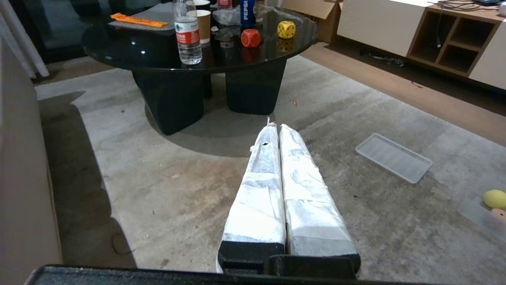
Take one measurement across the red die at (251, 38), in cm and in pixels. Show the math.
Physical span ~ 6.8 cm
Endpoints: (240, 38), (260, 38)
Span in the image = 260 - 240 = 20 px
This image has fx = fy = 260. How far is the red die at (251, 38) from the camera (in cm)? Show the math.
Distance = focal length * physical span / span in the image = 260 * 6.8 / 20 = 88.4 cm
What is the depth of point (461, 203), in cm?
89.8
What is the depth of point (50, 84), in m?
1.58
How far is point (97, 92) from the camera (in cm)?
152.0
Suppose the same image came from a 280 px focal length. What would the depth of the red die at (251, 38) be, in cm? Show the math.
Distance = focal length * physical span / span in the image = 280 * 6.8 / 20 = 95.2 cm
